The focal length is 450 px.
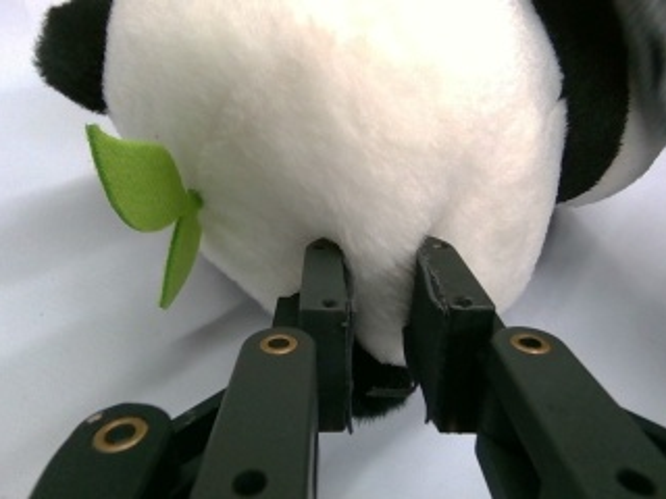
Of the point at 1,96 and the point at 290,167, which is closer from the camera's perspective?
the point at 290,167

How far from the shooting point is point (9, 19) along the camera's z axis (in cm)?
19.6

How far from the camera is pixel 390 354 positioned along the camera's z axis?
0.340ft

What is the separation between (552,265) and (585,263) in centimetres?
2.5

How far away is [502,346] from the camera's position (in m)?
0.070

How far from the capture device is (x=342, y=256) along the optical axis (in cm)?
9.4

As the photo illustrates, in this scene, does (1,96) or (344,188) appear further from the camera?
(1,96)

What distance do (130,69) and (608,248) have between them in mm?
260

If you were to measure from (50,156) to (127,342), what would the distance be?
79 mm

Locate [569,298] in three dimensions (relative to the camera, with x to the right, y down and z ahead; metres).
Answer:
(0.117, 0.024, 0.221)

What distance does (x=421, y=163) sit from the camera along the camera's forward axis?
0.323 feet

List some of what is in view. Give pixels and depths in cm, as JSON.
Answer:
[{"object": "green felt leaf", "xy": [146, 192], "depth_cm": 8.9}]

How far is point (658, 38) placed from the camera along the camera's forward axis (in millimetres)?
134

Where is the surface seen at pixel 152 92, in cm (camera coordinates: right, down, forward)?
(-3.7, -3.3, 9.4)

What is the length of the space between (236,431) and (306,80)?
7.9 centimetres

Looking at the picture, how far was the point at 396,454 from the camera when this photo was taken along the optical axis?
0.486 ft

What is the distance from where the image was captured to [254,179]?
96 millimetres

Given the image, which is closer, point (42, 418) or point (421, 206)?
point (421, 206)
